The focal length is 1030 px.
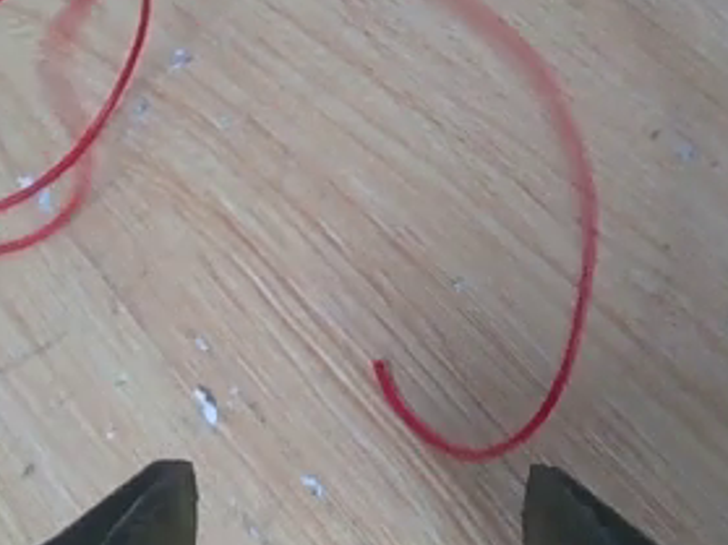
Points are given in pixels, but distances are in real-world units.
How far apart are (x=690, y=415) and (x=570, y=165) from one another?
5.3 cm

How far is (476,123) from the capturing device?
0.673 ft

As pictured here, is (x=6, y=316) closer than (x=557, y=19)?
No

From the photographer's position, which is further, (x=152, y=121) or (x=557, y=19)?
(x=152, y=121)

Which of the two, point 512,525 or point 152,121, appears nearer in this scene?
point 512,525

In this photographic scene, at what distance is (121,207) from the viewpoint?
22.6 centimetres

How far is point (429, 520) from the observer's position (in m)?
0.19

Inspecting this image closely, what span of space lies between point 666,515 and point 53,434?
12.6 centimetres

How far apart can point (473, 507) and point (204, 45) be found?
0.382 ft

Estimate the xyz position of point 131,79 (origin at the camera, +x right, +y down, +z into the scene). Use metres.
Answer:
(-0.052, -0.043, 0.234)

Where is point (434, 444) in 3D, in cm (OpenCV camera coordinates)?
(1.3, 3.2, 19.1)

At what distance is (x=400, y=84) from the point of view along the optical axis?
0.21 metres

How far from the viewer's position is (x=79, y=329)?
0.727ft

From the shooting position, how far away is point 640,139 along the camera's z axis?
19.4 centimetres

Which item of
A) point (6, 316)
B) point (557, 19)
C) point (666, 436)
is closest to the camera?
point (666, 436)

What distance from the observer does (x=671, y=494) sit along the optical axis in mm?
175

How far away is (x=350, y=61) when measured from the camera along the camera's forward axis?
21.8 cm

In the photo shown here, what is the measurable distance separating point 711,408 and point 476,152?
0.07m

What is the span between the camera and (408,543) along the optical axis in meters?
0.19

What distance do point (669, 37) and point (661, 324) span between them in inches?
2.19

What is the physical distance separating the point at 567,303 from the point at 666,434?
0.03 meters

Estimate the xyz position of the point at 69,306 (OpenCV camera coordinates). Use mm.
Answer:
(-64, 8, 224)

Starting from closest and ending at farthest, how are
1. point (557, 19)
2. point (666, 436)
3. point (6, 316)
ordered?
point (666, 436), point (557, 19), point (6, 316)
